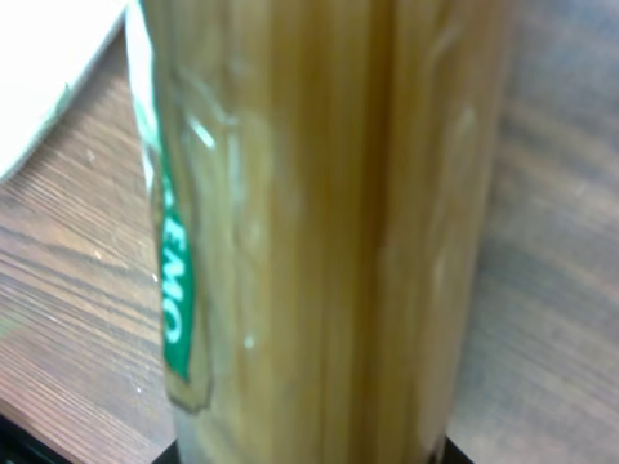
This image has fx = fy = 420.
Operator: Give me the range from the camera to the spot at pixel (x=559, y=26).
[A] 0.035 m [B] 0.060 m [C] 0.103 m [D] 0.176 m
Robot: C
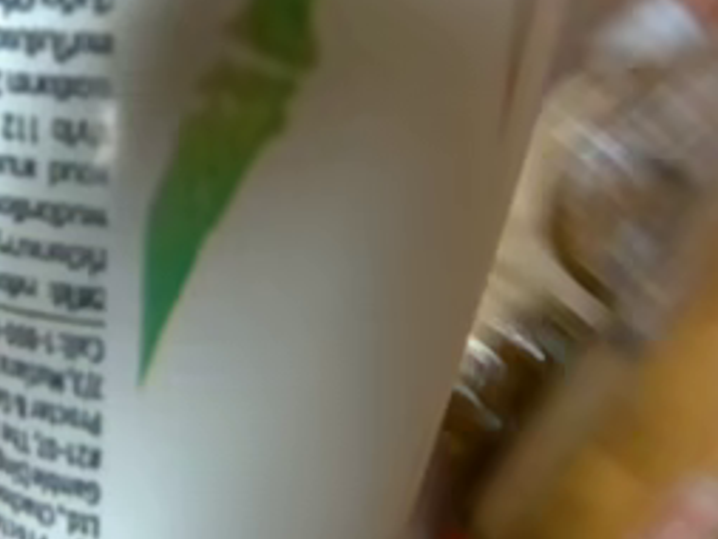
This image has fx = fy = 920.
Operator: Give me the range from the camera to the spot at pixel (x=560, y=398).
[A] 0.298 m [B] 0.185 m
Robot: A
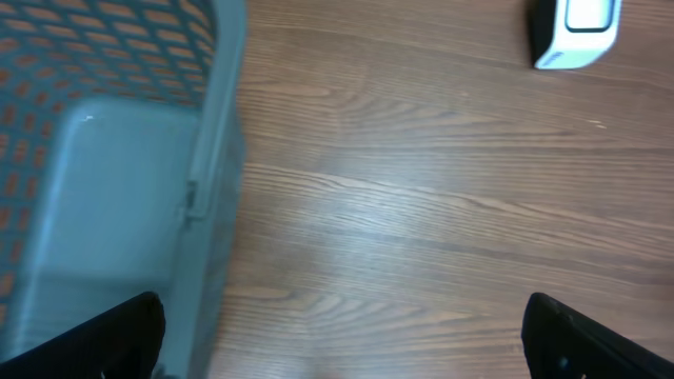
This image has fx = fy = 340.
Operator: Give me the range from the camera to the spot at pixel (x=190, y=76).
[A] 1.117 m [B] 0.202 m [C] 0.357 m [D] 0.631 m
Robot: C
